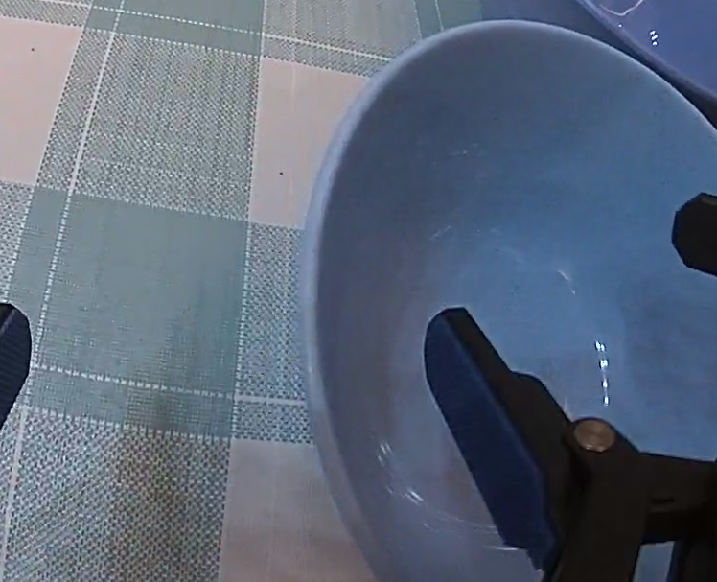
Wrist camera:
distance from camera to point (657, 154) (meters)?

~0.22 meters

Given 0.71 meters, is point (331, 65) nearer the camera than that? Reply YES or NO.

YES

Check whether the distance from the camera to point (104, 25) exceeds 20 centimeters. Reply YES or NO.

YES

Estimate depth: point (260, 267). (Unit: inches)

~9 inches

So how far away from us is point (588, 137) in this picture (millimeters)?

~220 millimeters

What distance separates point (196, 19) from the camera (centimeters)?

~27 centimeters

